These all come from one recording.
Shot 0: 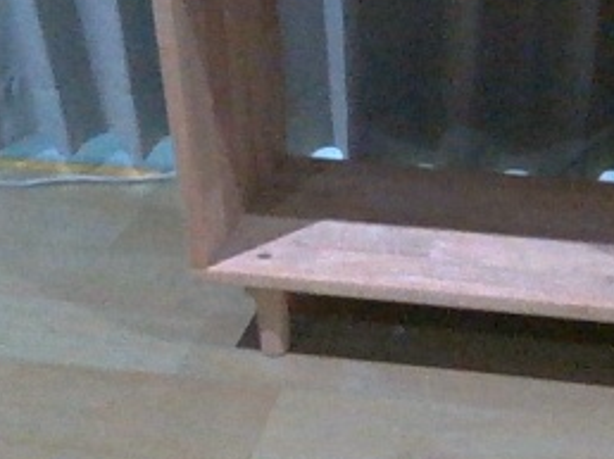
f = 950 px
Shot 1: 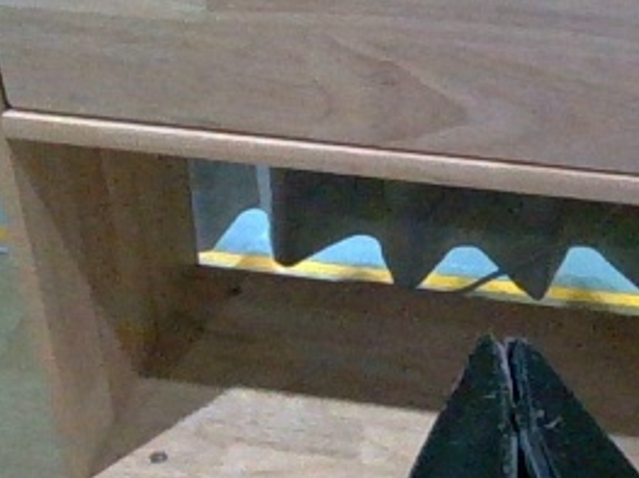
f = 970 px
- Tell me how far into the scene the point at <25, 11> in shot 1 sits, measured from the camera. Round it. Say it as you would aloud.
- twenty-two inches
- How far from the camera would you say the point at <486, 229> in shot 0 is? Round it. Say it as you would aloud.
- thirty-eight inches
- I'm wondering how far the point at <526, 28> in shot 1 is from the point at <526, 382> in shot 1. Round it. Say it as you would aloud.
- seventeen inches
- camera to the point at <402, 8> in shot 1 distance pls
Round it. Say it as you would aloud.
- twenty inches
